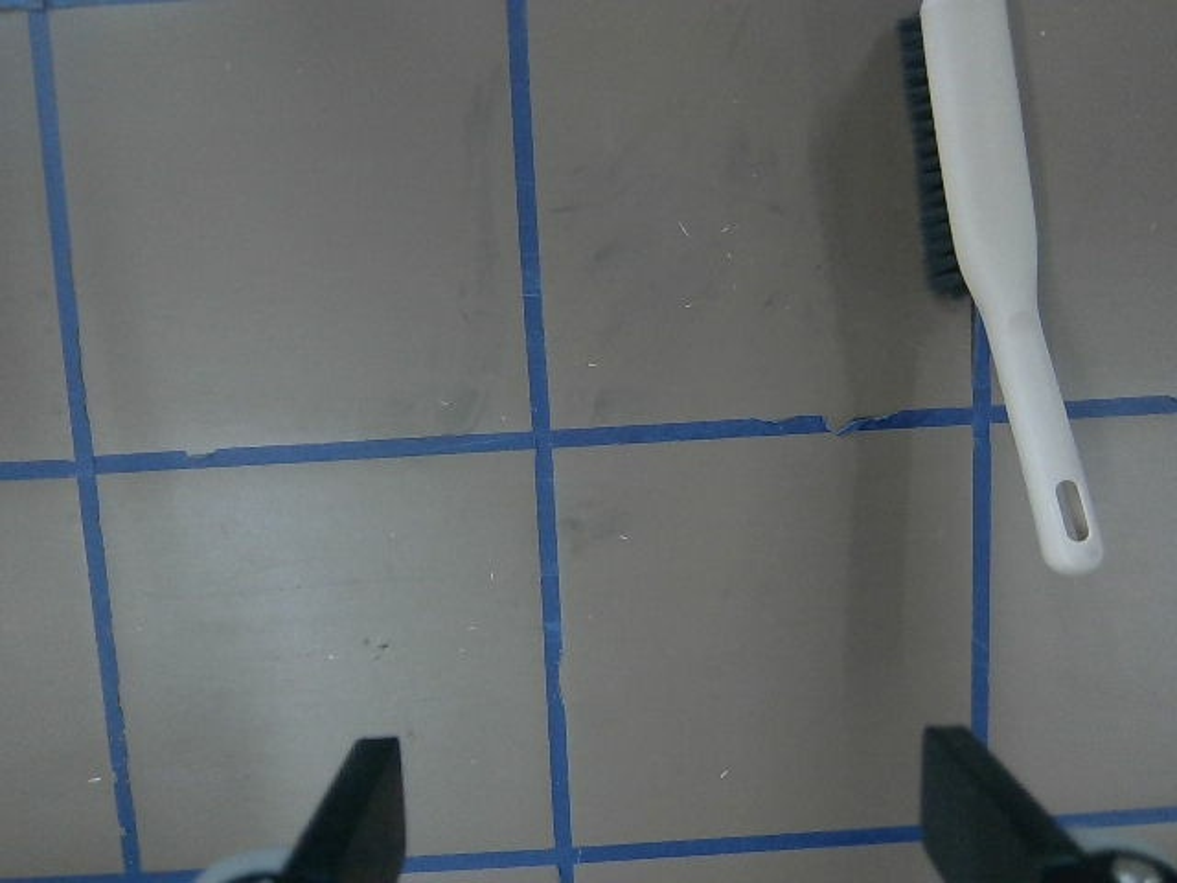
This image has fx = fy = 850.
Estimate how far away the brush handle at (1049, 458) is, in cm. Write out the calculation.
True size ≈ 12.2 cm
Opposite edges: (1014, 314), (1079, 575)
Size in pixels = √((1079 - 1014)² + (575 - 314)²) = 269 px
Depth = focal length · true size / size in pixels = 850 · 12.2 / 269 = 38.6 cm
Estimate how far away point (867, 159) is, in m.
0.442
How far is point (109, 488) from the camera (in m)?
0.456
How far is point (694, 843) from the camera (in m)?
0.488
